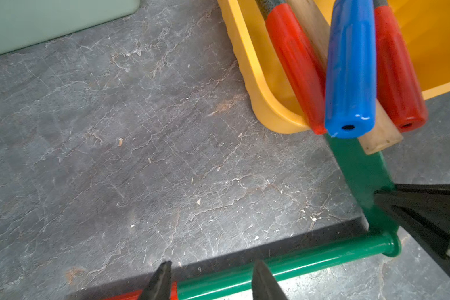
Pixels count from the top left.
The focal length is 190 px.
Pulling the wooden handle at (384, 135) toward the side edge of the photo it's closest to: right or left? right
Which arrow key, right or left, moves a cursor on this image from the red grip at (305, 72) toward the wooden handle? right
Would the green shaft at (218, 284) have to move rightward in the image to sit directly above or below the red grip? yes
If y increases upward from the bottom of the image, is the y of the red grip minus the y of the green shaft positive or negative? positive
